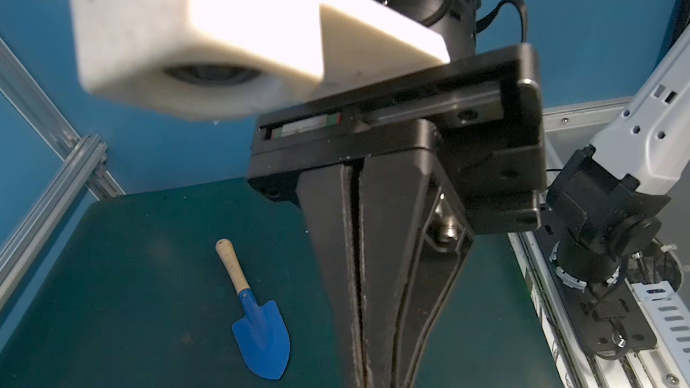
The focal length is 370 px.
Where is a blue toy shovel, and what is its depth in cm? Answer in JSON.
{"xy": [261, 330], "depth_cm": 44.5}
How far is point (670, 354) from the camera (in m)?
0.370
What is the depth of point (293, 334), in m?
0.448
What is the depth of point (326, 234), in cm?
12.1
